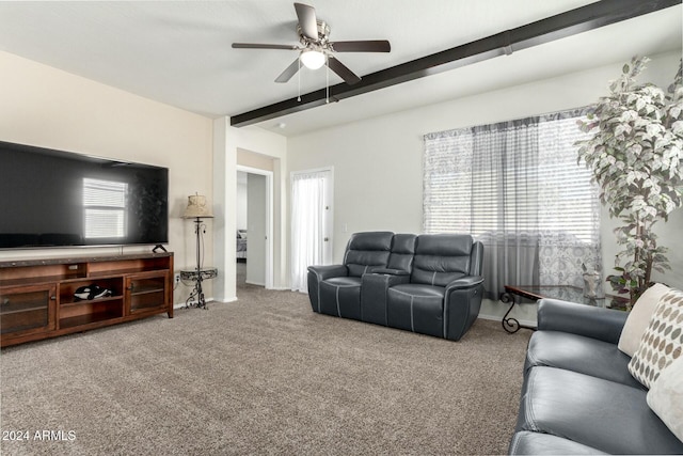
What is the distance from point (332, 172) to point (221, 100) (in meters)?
1.93

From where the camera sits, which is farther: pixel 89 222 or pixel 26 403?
pixel 89 222

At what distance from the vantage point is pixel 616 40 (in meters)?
2.82

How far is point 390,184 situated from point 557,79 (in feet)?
7.30

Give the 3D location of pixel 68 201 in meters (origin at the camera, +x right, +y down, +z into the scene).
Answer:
(-2.76, -0.27, 3.28)

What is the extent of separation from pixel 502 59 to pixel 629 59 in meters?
1.21

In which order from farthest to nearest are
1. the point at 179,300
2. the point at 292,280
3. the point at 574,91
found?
the point at 292,280
the point at 179,300
the point at 574,91

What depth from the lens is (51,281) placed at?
296cm

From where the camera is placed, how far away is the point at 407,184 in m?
4.50

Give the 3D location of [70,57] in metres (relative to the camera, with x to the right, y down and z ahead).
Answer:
(-2.60, -1.64, 3.12)

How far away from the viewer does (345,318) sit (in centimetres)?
381

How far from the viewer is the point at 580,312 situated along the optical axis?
76.6 inches

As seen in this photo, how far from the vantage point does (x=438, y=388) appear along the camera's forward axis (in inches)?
84.6

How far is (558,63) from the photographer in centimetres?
320

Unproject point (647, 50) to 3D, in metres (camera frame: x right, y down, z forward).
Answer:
(2.80, -1.62, 2.97)

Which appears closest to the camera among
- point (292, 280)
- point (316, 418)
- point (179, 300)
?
point (316, 418)

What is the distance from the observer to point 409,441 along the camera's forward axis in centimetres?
161

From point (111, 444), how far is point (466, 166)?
13.3 feet

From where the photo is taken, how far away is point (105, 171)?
3553 mm

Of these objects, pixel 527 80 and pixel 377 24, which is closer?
pixel 377 24

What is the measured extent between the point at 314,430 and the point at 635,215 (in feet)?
9.80

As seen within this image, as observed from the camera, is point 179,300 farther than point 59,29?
Yes

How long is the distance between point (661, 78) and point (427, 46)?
2.22 metres
